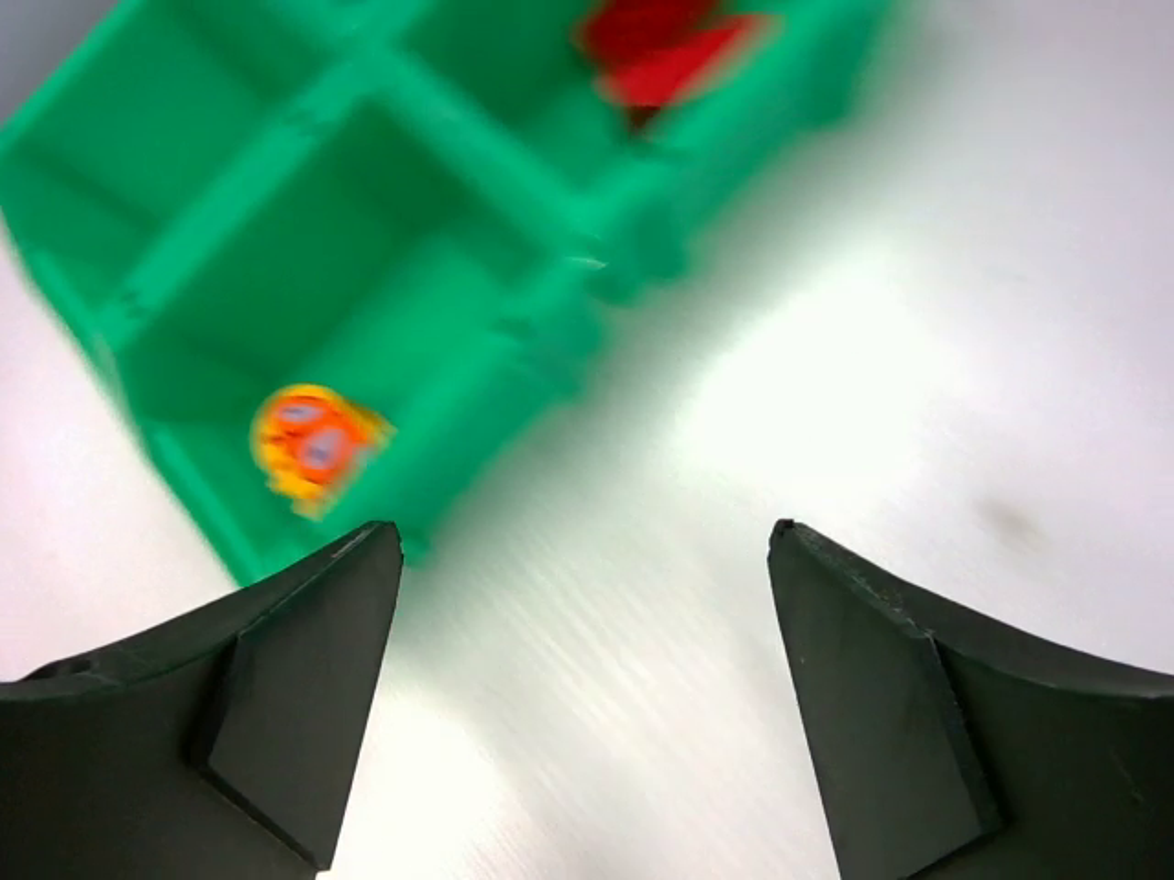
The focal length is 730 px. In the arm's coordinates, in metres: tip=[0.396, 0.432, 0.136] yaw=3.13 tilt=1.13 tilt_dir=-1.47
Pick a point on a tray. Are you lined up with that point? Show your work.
Tray: pixel (441, 138)
Going straight down, the gripper lands at: (661, 577)
Error right in the picture ≈ -0.056 m
Error up in the picture ≈ 0.135 m
Picture right, in the arm's axes = (cos(yaw), sin(yaw)) = (cos(3.13), sin(3.13)) = (-1.000, 0.012)
Picture up, in the arm's axes = (-sin(yaw), cos(yaw)) = (-0.012, -1.000)
Move = error right * picture right + error up * picture up = -0.056 * (-1.000, 0.012) + 0.135 * (-0.012, -1.000) = (0.054, -0.136) m
Goal = tip + move = (0.396, 0.432) + (0.054, -0.136) = (0.450, 0.296) m
Length of the move = sqrt(0.054^2 + (-0.136)^2) = 0.146 m
Lined up (within 0.02 m)? 0.146 >= 0.02, so no
